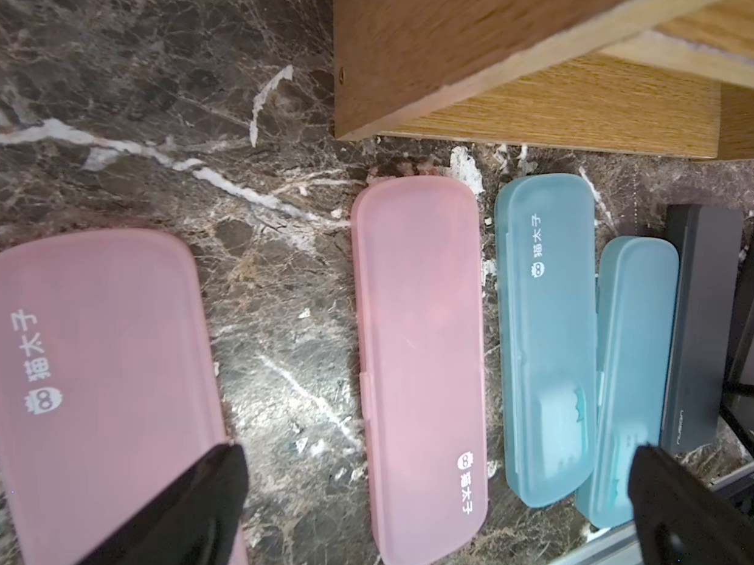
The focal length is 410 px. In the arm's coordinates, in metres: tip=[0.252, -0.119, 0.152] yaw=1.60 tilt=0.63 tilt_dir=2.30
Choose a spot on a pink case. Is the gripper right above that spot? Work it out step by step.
Pink case: at (415, 217)
Where the gripper would land: (306, 318)
Offset right in the picture ~ 0.054 m
Offset up in the picture ~ 0.050 m
Picture right, in the arm's axes = (cos(yaw), sin(yaw)) = (cos(1.60), sin(1.60)) = (-0.029, 1.000)
Picture up, in the arm's axes = (-sin(yaw), cos(yaw)) = (-1.000, -0.029)
Move = offset right * picture right + offset up * picture up = 0.054 * (-0.029, 1.000) + 0.050 * (-1.000, -0.029) = (-0.052, 0.053) m
Goal = tip + move = (0.252, -0.119) + (-0.052, 0.053) = (0.200, -0.066) m
Distance to move = sqrt((-0.052)**2 + 0.053**2) = 0.074 m
Lined up (within 0.02 m)? 0.074 >= 0.02, so no
